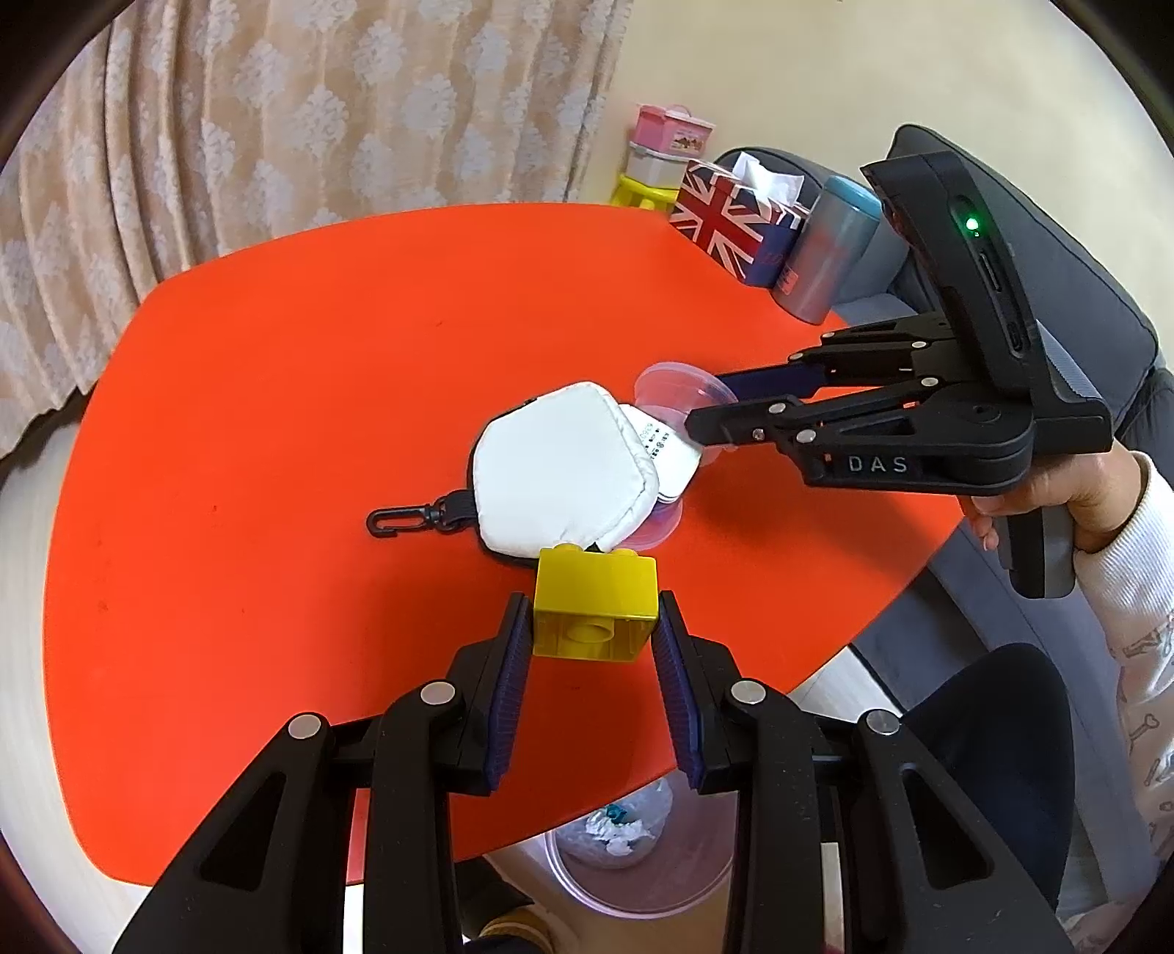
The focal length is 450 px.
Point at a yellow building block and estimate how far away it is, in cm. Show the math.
Pixel: (596, 604)
Edge pixels: (534, 597), (657, 610)
Size in pixels = sqrt((657 - 534)^2 + (610 - 597)^2) = 124 px
True size ≈ 3.1 cm
Distance = focal length * true size / size in pixels = 450 * 3.1 / 124 = 11.2 cm
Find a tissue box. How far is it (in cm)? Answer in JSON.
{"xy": [748, 233], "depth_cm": 39.2}
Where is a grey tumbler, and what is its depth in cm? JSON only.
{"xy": [837, 233], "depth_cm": 33.0}
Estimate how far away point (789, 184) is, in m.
0.382
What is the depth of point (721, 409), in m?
0.185
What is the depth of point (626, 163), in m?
1.252
